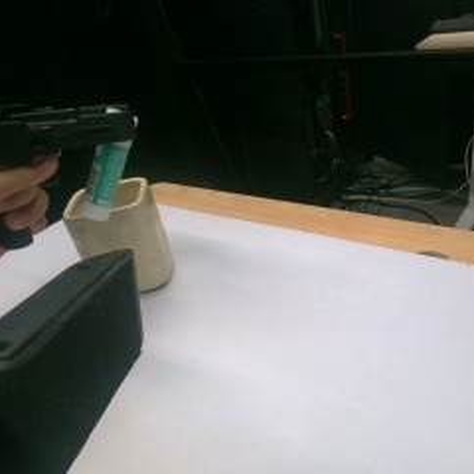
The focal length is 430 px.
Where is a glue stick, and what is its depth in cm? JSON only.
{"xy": [111, 153], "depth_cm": 36.7}
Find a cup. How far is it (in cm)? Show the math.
Location: (131, 232)
Opposite edges: (78, 252), (160, 225)
Apparent span = sqrt((160 - 78)**2 + (252 - 225)**2) = 86 px
Actual span ~ 8.7 cm
Depth = focal length * actual span / apparent span = 430 * 8.7 / 86 = 43.5 cm
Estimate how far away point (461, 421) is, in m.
0.296
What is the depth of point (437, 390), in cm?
32.1
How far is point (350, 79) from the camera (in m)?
2.112
